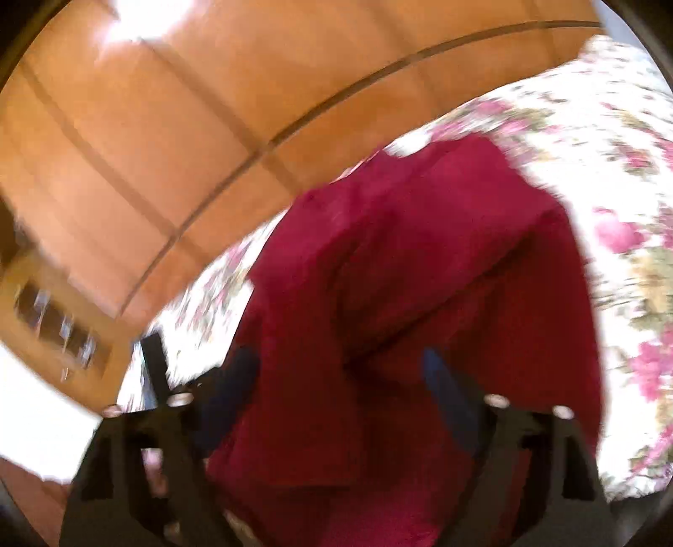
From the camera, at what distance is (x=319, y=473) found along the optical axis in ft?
0.388

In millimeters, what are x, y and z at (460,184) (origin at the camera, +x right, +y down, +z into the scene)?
(124, -97, 224)

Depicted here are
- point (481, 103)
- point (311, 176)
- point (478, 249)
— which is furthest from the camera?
point (311, 176)

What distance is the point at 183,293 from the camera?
0.755 m

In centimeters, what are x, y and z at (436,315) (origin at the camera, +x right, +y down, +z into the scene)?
(7.0, 2.4, 17.0)

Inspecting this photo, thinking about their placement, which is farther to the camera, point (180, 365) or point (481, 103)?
point (180, 365)

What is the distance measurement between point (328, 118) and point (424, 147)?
252mm

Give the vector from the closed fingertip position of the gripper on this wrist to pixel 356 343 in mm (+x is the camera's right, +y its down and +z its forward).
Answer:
(13, 9, 56)

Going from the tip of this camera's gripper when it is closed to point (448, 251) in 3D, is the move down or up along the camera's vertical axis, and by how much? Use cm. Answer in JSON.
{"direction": "up", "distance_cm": 6.0}

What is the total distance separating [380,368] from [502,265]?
118 mm

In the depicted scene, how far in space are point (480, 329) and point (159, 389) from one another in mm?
277

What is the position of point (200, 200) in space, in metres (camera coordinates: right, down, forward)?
(-0.362, -0.214, 0.592)

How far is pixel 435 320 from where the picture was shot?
0.553 feet

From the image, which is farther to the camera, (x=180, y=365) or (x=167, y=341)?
(x=167, y=341)

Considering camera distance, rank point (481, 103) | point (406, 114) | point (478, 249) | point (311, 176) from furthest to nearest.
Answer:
point (311, 176), point (406, 114), point (481, 103), point (478, 249)

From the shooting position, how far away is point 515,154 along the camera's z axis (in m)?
0.245

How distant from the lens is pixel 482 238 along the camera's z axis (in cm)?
17.5

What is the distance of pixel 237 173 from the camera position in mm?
548

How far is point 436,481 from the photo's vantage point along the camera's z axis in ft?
0.370

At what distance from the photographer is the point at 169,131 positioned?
442 millimetres

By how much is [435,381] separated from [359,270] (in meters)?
0.125

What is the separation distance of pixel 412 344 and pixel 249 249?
0.447m

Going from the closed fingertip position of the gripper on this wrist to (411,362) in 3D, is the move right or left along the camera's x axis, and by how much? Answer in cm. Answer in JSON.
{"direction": "right", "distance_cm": 4.9}

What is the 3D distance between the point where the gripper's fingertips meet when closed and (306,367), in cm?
4.4

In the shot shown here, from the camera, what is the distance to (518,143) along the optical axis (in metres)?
0.250

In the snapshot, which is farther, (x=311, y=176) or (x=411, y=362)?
(x=311, y=176)

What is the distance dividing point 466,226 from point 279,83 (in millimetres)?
469
